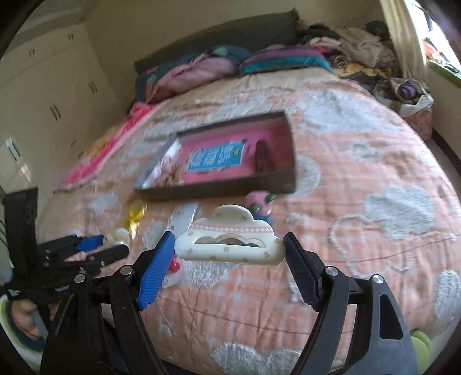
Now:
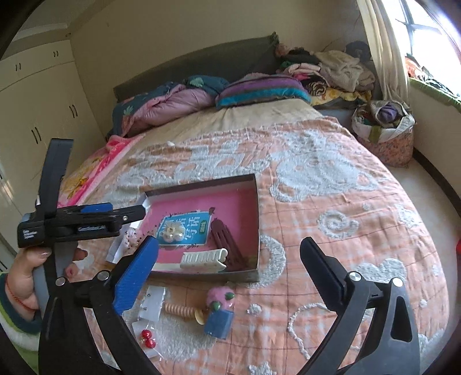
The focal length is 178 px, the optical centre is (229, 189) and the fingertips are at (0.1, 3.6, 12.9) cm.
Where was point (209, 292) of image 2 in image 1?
[248, 195]
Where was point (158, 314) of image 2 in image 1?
[187, 230]
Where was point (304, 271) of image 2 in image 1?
[338, 183]
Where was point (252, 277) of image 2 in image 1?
[290, 184]
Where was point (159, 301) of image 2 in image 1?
[189, 219]
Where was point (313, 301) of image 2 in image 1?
[351, 211]
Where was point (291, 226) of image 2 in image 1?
[321, 149]
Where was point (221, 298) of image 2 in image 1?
[260, 200]
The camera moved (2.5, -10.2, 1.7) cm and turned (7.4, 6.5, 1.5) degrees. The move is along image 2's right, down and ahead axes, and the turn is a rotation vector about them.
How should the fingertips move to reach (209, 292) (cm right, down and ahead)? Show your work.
In image 1: (248, 195)
Lens distortion: too large to triangulate
Depth ~ 21.0 cm
Right of the camera ~ -2.6 cm
Down from the camera ~ 13.9 cm
Offset = (right, down, depth) - fingertips = (-2.6, 13.9, 21.0) - (0.1, 3.6, 12.9) = (-2.7, 10.3, 8.1) cm
Would the fingertips close on that exact spot? no
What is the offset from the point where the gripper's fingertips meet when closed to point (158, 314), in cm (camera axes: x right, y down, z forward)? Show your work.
In image 1: (187, 230)
Lens distortion: too large to triangulate
Depth ~ 20.2 cm
Right of the camera ~ -10.7 cm
Down from the camera ~ 18.9 cm
Offset = (right, down, depth) - fingertips = (-10.7, 18.9, 20.2) - (0.1, 3.6, 12.9) = (-10.8, 15.3, 7.3) cm
Would the fingertips close on that exact spot? no
